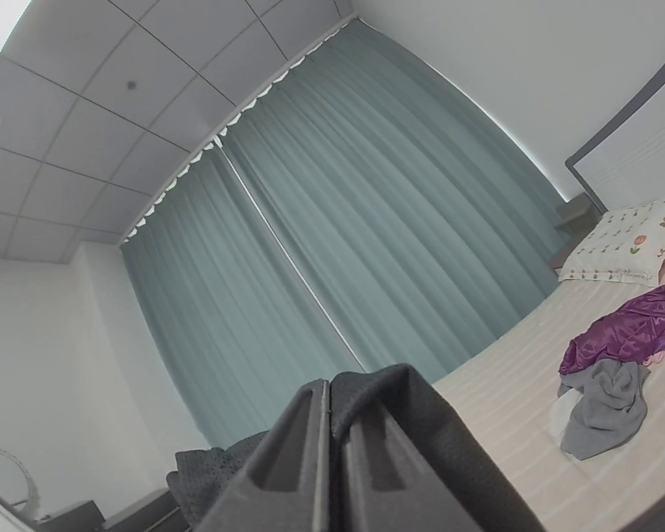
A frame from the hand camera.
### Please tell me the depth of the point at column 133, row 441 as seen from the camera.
Its depth is about 5.9ft.

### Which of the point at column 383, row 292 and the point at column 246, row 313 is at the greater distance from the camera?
The point at column 246, row 313 is farther.

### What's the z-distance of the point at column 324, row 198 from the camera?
Close to 6.2ft.

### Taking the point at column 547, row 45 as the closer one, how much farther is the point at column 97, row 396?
It's 3.6ft deeper.

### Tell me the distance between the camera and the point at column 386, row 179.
5.8ft.

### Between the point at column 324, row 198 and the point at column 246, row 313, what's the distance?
Roughly 3.4ft.

